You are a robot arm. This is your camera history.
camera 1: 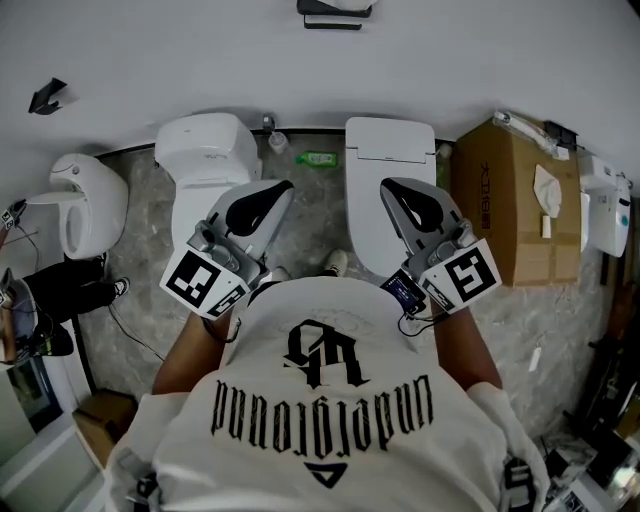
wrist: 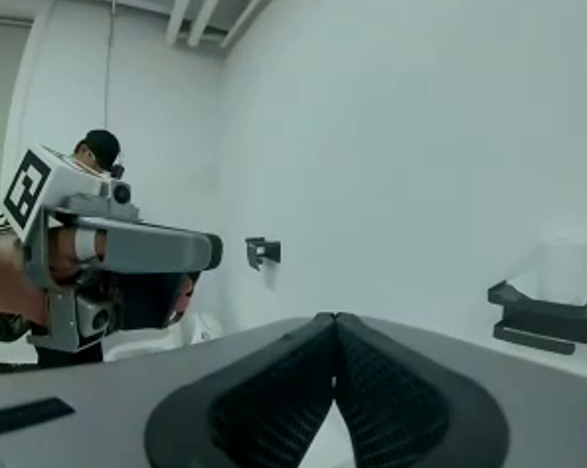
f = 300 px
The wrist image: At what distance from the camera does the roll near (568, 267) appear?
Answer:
15.8 in
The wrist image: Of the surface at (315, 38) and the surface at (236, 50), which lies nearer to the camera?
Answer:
the surface at (315, 38)
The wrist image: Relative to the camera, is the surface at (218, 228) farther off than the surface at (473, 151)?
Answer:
yes
